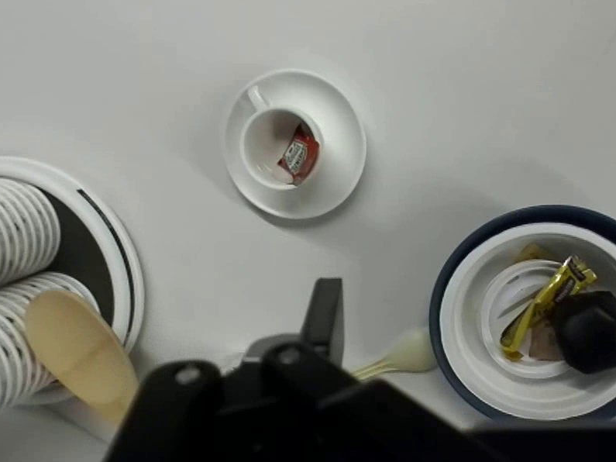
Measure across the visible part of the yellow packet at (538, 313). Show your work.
Actual span: about 9.3 cm
Edge pixels: (502, 351), (585, 264)
Span in the image = sqrt((585 - 502)^2 + (351 - 264)^2) = 120 px
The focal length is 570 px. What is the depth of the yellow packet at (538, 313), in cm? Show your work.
Depth = focal length * actual span / span in the image = 570 * 9.3 / 120 = 44.2 cm
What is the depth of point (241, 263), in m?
0.508
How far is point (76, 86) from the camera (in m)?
0.496
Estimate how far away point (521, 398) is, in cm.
44.9
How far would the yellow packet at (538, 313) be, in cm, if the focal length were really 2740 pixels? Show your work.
Depth = focal length * actual span / span in the image = 2740 * 9.3 / 120 = 212.4 cm
